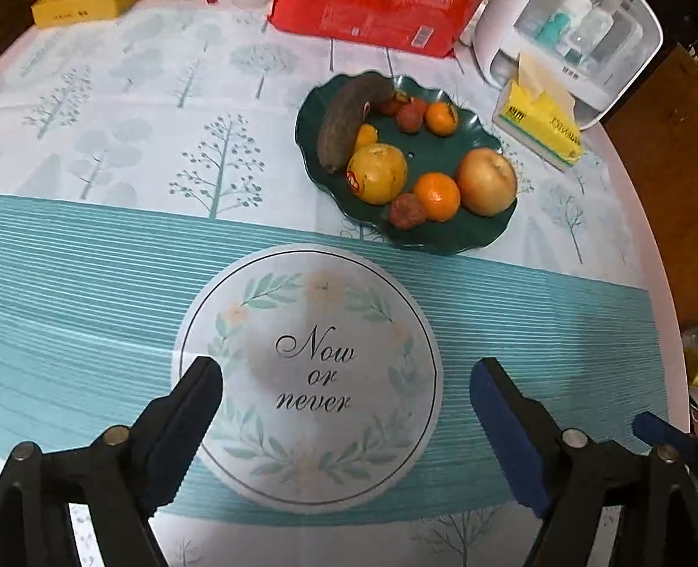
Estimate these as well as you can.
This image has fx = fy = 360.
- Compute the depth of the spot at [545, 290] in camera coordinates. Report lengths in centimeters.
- 35.1cm.
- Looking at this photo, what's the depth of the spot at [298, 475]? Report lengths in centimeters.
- 22.6cm.
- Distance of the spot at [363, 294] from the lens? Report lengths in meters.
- 0.293m.
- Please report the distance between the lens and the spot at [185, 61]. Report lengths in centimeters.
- 34.8cm.
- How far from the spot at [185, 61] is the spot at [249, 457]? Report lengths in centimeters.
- 42.8cm.
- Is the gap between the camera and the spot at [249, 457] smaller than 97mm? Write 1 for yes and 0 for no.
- 0
